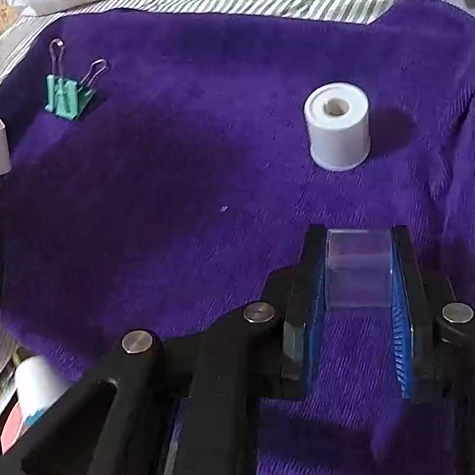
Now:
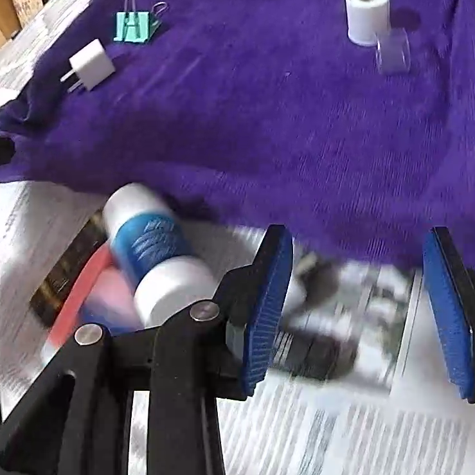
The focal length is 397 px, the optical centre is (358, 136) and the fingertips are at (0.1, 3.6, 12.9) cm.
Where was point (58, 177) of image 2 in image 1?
out of view
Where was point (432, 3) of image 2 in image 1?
[431, 108]
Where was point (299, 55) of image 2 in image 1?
[250, 166]
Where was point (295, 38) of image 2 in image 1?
[248, 138]
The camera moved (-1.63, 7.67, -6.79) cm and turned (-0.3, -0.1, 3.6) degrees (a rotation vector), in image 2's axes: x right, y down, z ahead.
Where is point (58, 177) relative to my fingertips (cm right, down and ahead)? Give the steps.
Match in image 1: out of view, so can't triangulate
Depth by eye ~ 19.8 cm
Right of the camera ~ -19.0 cm
Down from the camera ~ 2.6 cm
From the fingertips = (right, down, depth) - fingertips = (-19.0, 2.6, 19.8) - (0.1, 3.6, 12.9) = (-19.1, -1.0, 6.9) cm
Would closing now pinch that exact spot? no
